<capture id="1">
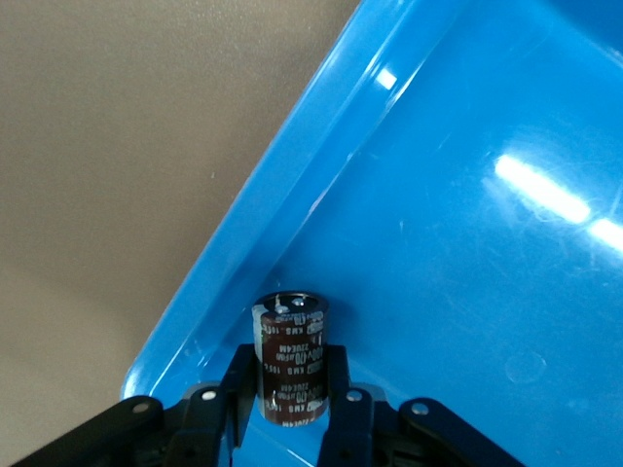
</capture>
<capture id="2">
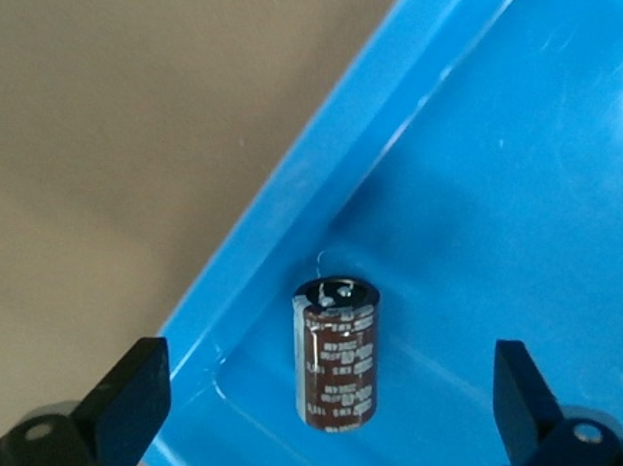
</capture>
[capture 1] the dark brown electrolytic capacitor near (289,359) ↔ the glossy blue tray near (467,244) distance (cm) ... 8.1
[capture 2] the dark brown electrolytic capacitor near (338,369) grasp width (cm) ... 2.7
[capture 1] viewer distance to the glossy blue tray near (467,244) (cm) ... 14.7
